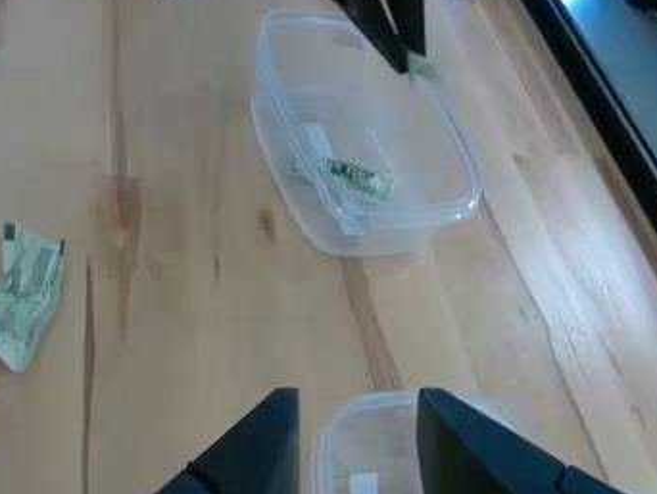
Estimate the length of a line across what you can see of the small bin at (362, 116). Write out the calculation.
Real size ≈ 14.3 cm
Opposite edges: (295, 12), (414, 249)
Apparent size = √((414 − 295)² + (249 − 12)²) = 265 px
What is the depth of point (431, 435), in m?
0.095
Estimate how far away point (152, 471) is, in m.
0.226
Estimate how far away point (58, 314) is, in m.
0.247
